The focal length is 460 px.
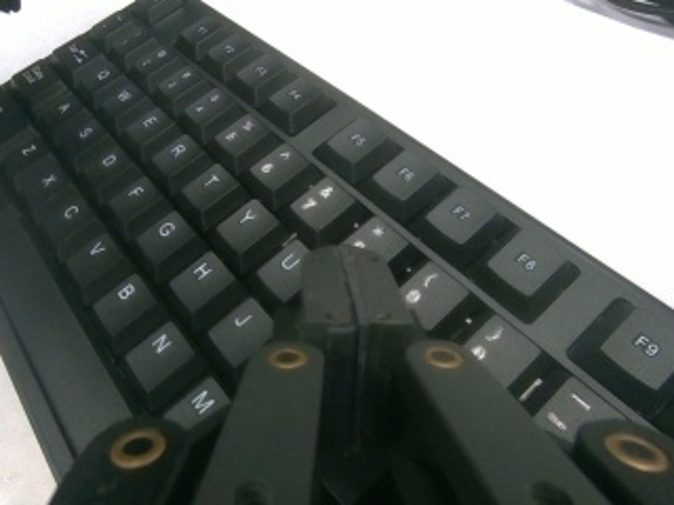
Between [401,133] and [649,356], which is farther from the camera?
[401,133]

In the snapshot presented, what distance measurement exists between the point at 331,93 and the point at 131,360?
0.101 m

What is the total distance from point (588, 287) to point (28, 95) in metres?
0.196

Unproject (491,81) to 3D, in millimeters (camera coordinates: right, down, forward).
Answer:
(57, -64, 176)

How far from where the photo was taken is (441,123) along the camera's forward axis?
0.167m

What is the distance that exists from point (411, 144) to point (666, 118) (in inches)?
3.59

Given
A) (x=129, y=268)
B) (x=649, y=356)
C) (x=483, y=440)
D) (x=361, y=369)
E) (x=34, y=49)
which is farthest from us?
(x=34, y=49)

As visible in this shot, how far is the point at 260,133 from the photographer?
14.0cm

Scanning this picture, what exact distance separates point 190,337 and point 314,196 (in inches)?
1.96

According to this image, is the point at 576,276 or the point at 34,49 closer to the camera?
the point at 576,276

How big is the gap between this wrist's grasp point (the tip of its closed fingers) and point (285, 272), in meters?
0.013

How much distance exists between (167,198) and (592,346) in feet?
0.389

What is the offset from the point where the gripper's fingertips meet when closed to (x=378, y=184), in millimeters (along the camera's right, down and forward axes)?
(12, -25, 13)

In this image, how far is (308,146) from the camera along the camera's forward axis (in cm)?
14.0

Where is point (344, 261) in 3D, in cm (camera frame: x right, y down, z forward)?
(0.1, 0.2, 9.3)

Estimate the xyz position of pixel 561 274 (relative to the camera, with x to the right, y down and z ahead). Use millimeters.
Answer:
(51, 5, 109)

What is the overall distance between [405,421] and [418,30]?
0.174m

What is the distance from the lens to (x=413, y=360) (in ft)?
0.221

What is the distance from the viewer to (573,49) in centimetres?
18.1

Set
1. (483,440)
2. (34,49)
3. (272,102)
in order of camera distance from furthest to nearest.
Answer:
(34,49), (272,102), (483,440)

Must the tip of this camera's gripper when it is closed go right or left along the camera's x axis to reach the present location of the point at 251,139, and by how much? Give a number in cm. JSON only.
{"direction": "left", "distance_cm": 2.6}

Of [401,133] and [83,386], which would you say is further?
[401,133]

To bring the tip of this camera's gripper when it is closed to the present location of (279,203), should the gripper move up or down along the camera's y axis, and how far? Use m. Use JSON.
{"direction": "up", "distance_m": 0.020}

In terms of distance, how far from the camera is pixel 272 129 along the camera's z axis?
0.476ft

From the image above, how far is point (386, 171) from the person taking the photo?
128mm

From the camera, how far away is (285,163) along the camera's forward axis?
0.133 meters

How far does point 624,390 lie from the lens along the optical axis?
0.317 feet
